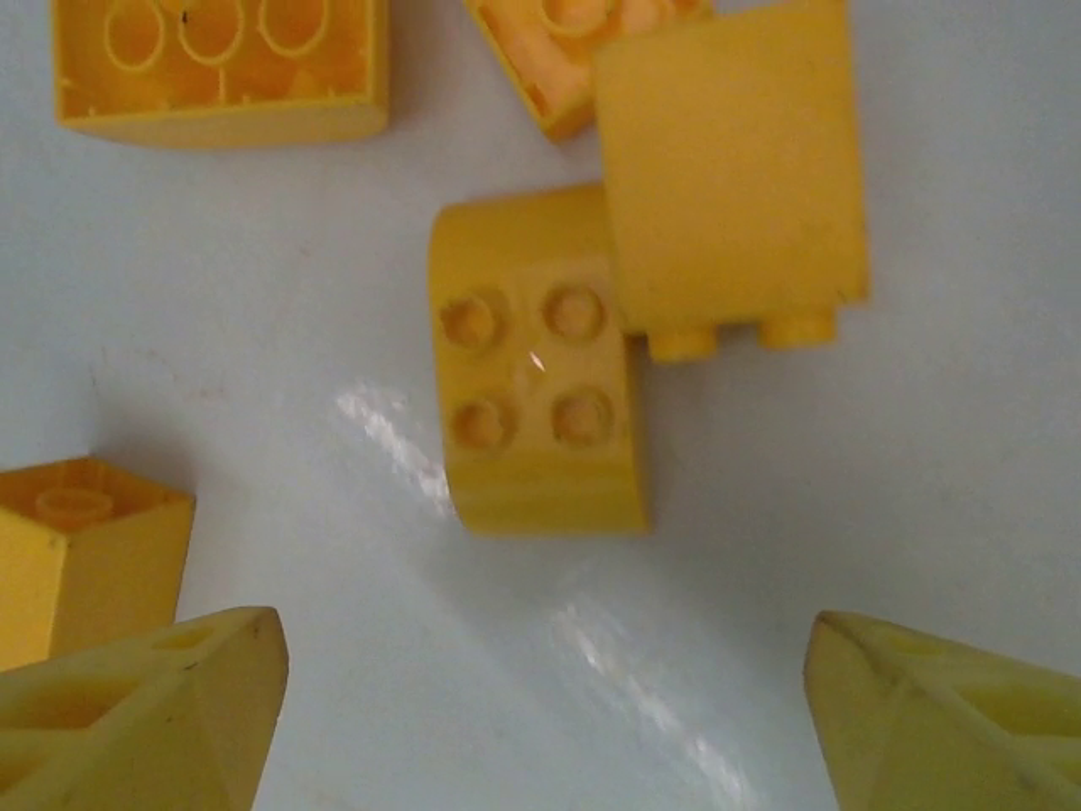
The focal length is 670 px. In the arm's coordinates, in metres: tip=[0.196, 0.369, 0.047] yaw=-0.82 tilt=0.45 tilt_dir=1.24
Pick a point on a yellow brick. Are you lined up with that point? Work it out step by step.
Yellow brick: at (543, 446)
Where the gripper would land: (585, 570)
Error right in the image ≈ -0.004 m
Error up in the image ≈ 0.027 m
Image right, in the arm's axes = (cos(yaw), sin(yaw)) = (cos(-0.82), sin(-0.82)) = (0.682, -0.731)
Image up, in the arm's axes = (-sin(yaw), cos(yaw)) = (0.731, 0.682)
Move = error right * image right + error up * image up = -0.004 * (0.682, -0.731) + 0.027 * (0.731, 0.682) = (0.017, 0.021) m
Goal = tip + move = (0.196, 0.369) + (0.017, 0.021) = (0.213, 0.390) m
Length of the move = sqrt(0.017^2 + 0.021^2) = 0.027 m
Lined up (within 0.02 m)? 0.027 >= 0.02, so no
